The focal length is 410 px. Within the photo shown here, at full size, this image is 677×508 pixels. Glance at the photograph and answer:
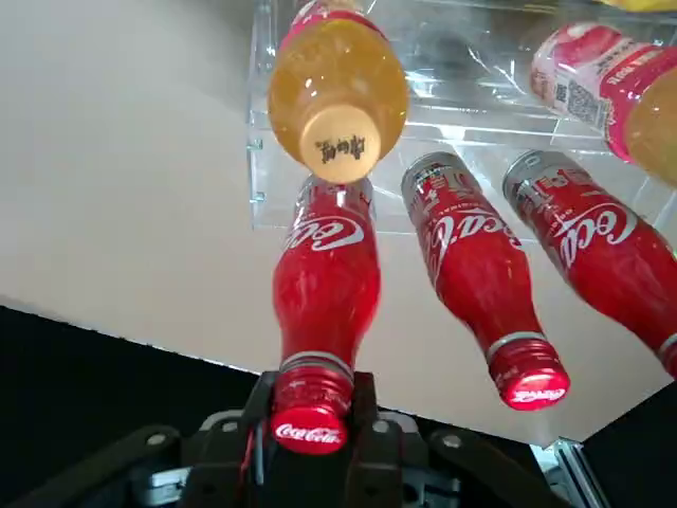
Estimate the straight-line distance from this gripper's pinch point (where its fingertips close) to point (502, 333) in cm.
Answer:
8.3

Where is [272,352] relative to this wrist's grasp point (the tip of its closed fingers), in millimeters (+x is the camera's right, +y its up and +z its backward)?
(-99, -97, -494)

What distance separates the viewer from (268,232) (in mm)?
515

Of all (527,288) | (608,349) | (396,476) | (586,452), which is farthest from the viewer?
(586,452)

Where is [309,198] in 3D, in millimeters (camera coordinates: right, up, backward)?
(-16, 31, -210)

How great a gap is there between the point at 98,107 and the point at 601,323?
28.81 inches

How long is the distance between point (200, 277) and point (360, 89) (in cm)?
45.6

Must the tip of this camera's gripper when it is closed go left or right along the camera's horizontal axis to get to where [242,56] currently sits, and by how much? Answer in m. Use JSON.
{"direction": "left", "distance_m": 0.086}

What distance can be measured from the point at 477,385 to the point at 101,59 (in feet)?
2.325

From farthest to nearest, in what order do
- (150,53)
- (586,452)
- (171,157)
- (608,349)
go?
(586,452)
(608,349)
(171,157)
(150,53)

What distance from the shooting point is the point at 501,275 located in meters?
0.196

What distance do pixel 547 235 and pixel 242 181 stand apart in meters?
0.335

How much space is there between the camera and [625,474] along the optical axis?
761 millimetres

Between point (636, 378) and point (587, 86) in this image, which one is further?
point (636, 378)

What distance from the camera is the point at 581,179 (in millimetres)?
258

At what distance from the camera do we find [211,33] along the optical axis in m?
0.382

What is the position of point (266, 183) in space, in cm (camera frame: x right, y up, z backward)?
(-5.2, 5.3, -28.6)

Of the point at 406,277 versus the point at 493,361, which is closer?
the point at 493,361

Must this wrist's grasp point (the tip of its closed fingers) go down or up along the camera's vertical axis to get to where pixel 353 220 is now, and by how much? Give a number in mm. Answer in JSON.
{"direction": "up", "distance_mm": 69}

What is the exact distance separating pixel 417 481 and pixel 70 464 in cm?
56.5

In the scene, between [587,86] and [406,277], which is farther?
[406,277]

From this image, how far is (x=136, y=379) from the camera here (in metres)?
0.598

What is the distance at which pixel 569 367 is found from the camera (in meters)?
0.693

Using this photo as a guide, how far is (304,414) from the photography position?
0.392 feet

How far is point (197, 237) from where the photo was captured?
1.694ft

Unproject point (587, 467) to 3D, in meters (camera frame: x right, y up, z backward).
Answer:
(0.495, -0.415, -0.813)

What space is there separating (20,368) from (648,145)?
707 millimetres
